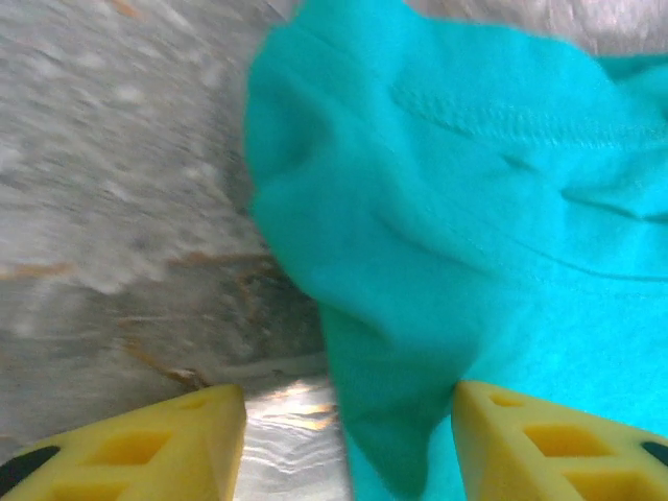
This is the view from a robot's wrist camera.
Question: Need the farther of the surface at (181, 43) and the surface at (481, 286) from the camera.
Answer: The surface at (481, 286).

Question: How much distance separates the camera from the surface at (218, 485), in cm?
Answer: Approx. 7.7 cm.

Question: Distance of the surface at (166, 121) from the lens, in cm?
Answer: Approx. 7.7 cm.

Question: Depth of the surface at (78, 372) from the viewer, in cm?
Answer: Approx. 7.8 cm.

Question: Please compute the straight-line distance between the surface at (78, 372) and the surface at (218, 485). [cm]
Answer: Approx. 3.5 cm.

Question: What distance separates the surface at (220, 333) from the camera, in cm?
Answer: Approx. 8.9 cm.

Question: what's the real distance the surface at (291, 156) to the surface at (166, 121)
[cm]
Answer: Approx. 2.4 cm.

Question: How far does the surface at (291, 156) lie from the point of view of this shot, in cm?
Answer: Approx. 8.2 cm.

